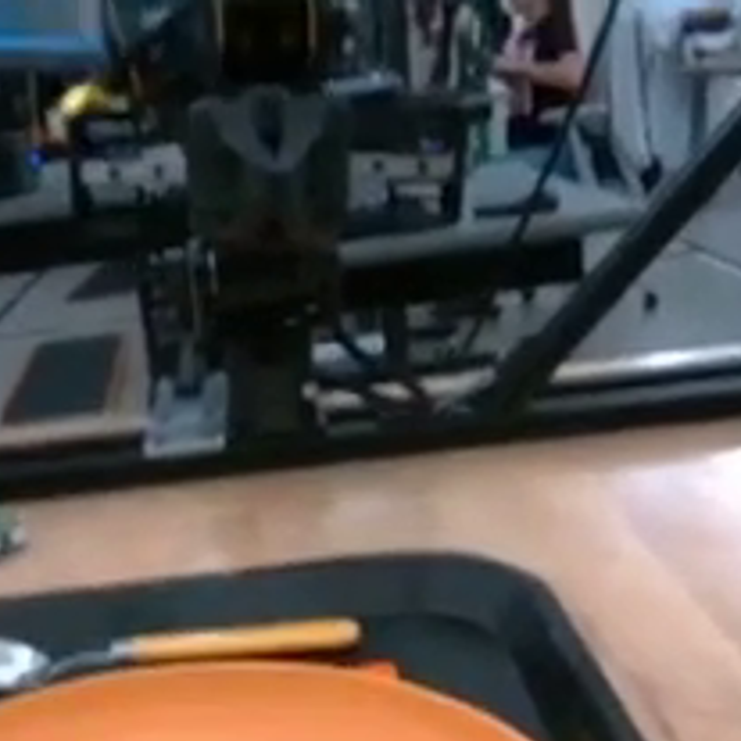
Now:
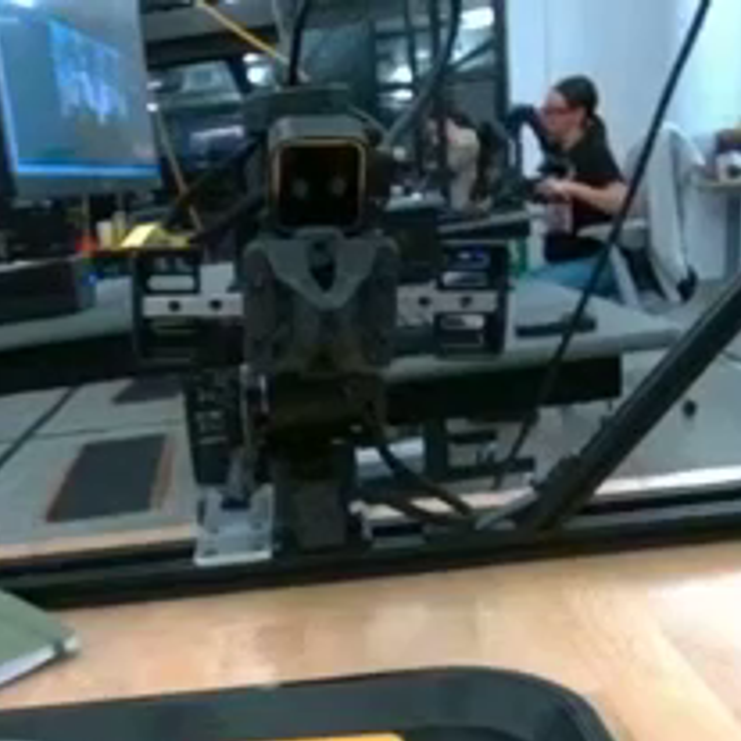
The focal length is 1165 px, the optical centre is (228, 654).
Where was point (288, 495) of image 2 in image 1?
[242, 382]
